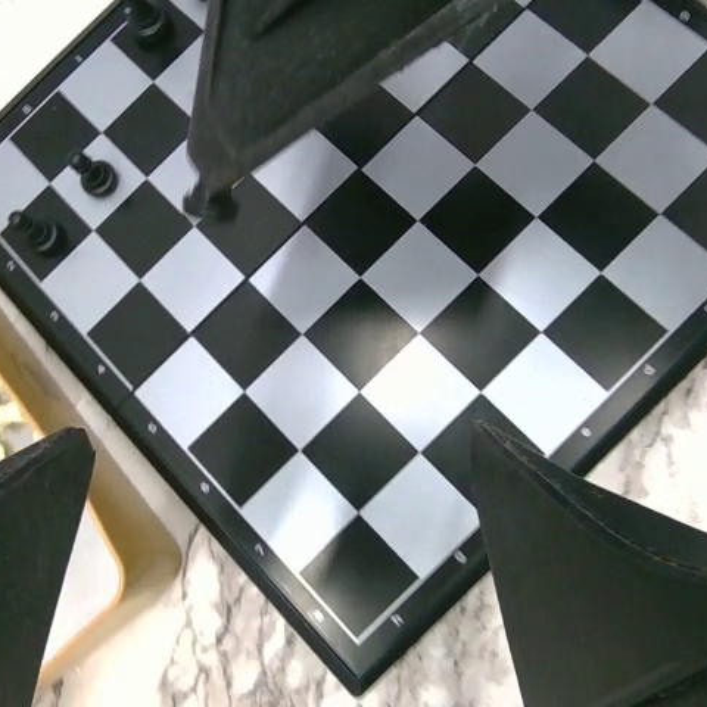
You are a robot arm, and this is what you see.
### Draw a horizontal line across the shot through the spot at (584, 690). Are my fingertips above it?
Yes.

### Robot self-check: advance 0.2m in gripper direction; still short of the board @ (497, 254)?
No.

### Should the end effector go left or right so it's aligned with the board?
Right, as far as I can tell.

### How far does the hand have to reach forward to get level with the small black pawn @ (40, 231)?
Something like 0.129m.

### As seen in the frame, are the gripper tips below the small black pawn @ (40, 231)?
Yes.

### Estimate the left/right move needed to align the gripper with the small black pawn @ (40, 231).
0.103m left, approximately.

